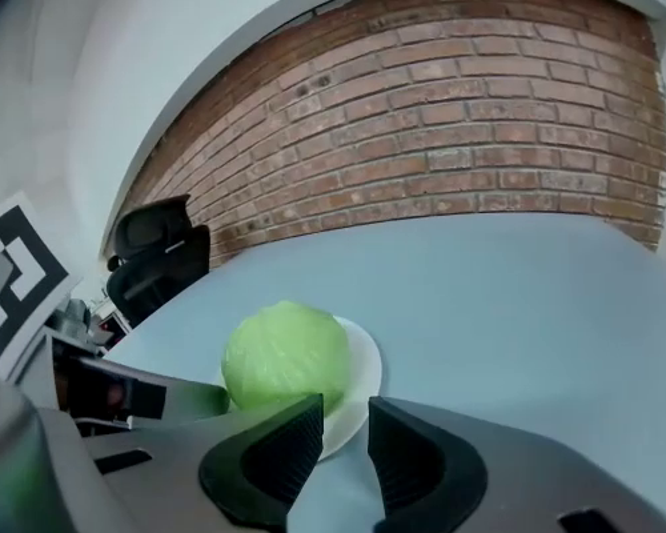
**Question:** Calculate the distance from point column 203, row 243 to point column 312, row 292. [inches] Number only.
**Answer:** 27.8

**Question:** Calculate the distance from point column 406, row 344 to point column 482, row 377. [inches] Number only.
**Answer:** 2.8

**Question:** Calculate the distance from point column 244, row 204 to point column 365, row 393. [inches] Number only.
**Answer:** 31.5

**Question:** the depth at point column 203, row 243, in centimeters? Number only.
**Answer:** 77.8

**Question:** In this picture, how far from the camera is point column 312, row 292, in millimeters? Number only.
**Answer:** 313

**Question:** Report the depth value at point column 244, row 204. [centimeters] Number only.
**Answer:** 75.5

